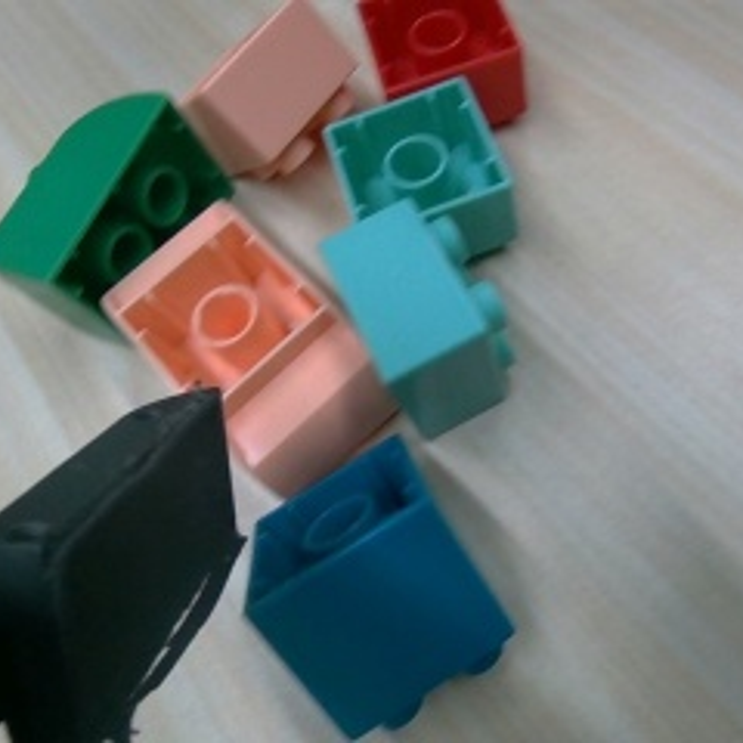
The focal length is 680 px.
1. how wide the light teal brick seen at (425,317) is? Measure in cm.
I'd say 2.3 centimeters.
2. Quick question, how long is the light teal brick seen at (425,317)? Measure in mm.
close to 42 millimeters
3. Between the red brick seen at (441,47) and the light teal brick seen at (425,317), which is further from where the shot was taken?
The red brick is the more distant one.
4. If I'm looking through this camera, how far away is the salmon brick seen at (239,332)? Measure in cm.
I'd estimate 13.6 centimeters.
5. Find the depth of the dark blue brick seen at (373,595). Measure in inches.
Around 4.1 inches.
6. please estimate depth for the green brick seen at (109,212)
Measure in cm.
I'd estimate 14.3 centimeters.
